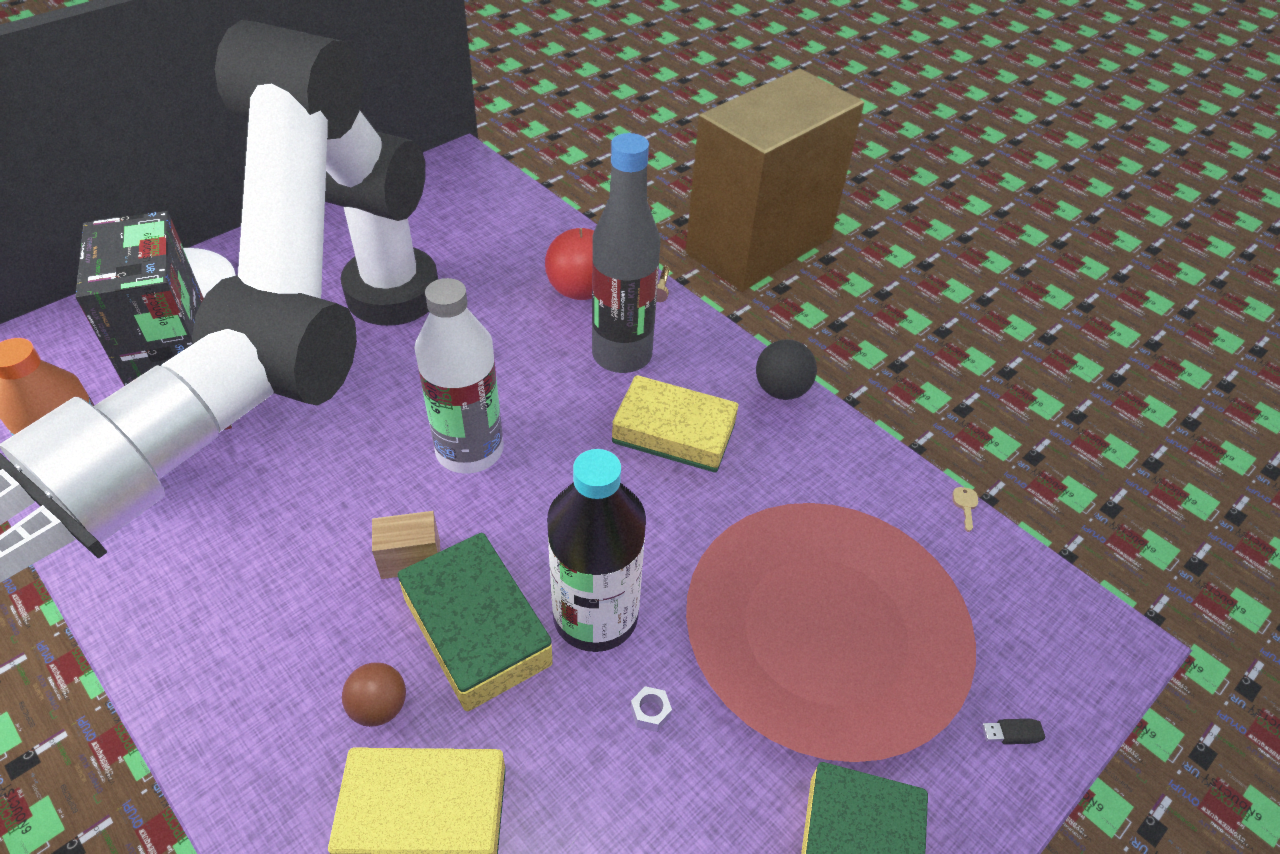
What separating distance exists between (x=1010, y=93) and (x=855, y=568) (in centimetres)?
233.1

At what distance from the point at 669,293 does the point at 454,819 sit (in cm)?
57.1

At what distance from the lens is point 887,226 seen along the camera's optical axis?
7.082 feet

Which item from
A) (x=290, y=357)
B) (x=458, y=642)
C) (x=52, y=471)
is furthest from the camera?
(x=458, y=642)

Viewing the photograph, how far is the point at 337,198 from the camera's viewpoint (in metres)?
0.818

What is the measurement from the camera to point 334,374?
63.8cm

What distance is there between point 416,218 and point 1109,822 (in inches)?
47.98

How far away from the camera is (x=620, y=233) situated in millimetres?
768

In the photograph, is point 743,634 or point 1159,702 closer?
point 743,634

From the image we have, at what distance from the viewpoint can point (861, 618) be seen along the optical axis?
709 millimetres

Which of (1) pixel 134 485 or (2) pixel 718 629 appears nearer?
(1) pixel 134 485

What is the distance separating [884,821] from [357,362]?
608 millimetres

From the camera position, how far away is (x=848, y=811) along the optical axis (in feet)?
1.928

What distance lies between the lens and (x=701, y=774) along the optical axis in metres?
0.628

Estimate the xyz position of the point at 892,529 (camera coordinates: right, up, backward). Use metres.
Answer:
(0.208, -0.085, -0.750)

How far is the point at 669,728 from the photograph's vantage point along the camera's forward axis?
0.649 metres

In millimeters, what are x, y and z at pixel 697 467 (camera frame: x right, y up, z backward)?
(51, -36, -806)
